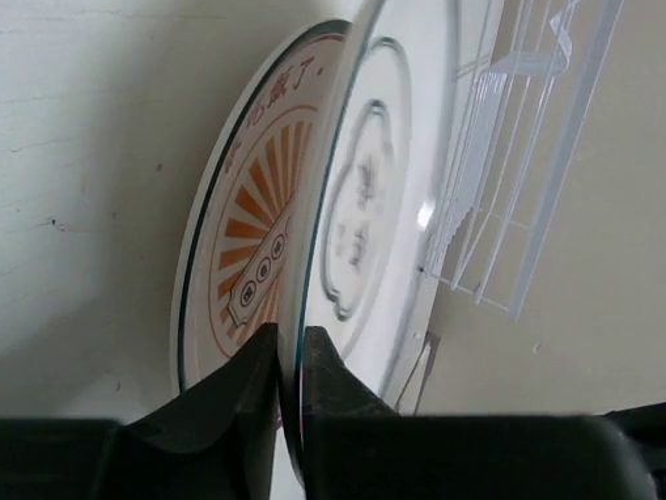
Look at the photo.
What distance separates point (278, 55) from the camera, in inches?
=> 6.7 inches
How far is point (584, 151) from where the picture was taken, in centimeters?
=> 78.9 centimeters
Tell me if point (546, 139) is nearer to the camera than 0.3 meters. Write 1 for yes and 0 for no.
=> 0
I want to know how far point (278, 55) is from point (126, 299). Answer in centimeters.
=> 9.1 centimeters
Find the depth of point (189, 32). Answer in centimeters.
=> 14.4 centimeters
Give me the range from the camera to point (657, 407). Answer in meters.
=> 0.494 meters
